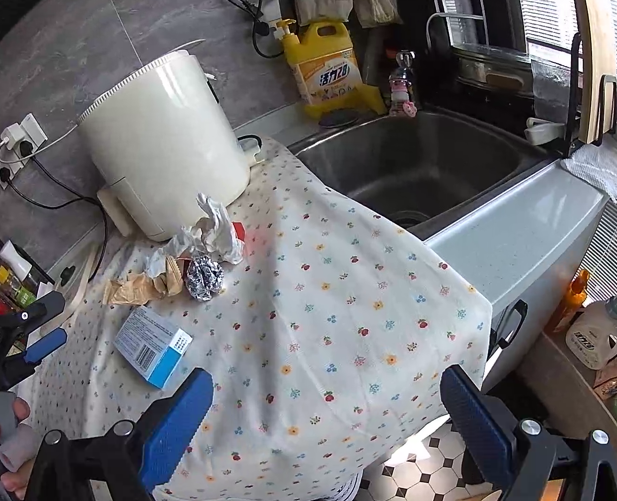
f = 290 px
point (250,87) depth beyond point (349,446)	347 mm
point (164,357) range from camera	241 mm
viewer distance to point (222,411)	203 mm
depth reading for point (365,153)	558 mm
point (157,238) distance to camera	421 mm
